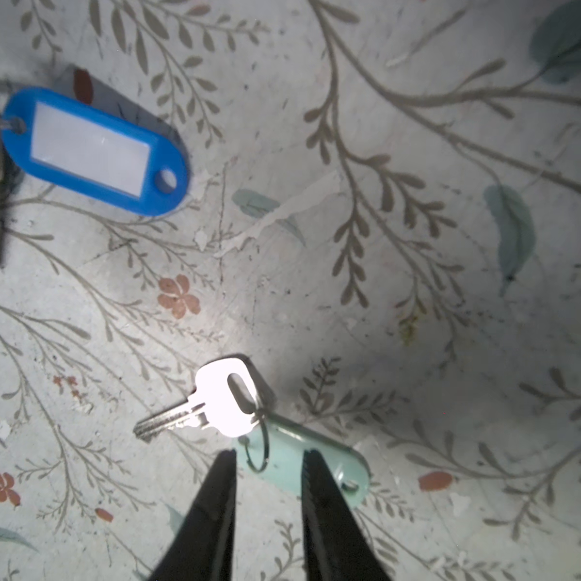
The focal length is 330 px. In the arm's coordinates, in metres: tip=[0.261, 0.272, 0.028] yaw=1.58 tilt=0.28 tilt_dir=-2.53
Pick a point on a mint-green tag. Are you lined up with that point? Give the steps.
Mint-green tag: pixel (289, 452)
Going straight down, the gripper lands at: (274, 424)
Gap right in the image ≈ 0.005 m
Gap up in the image ≈ -0.010 m
Image right, in the arm's axes = (cos(yaw), sin(yaw)) = (cos(1.58), sin(1.58)) = (-0.009, 1.000)
Image up, in the arm's axes = (-sin(yaw), cos(yaw)) = (-1.000, -0.009)
Move = gap right * image right + gap up * image up = 0.005 * (-0.009, 1.000) + (-0.010) * (-1.000, -0.009) = (0.010, 0.005) m
Target = tip + move = (0.261, 0.272) + (0.010, 0.005) = (0.271, 0.277) m
Distance to move = sqrt(0.010^2 + 0.005^2) = 0.011 m
Lined up (within 0.02 m)? 0.011 < 0.02, so yes
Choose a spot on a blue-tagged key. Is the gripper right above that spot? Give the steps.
Blue-tagged key: pixel (96, 150)
Going straight down, the gripper lands at: (274, 424)
Gap right in the image ≈ -0.049 m
Gap up in the image ≈ 0.083 m
Image right, in the arm's axes = (cos(yaw), sin(yaw)) = (cos(1.58), sin(1.58)) = (-0.009, 1.000)
Image up, in the arm's axes = (-sin(yaw), cos(yaw)) = (-1.000, -0.009)
Move = gap right * image right + gap up * image up = -0.049 * (-0.009, 1.000) + 0.083 * (-1.000, -0.009) = (-0.083, -0.050) m
Target = tip + move = (0.261, 0.272) + (-0.083, -0.050) = (0.178, 0.222) m
Distance to move = sqrt((-0.083)^2 + (-0.050)^2) = 0.097 m
Lined up (within 0.02 m)? 0.097 >= 0.02, so no
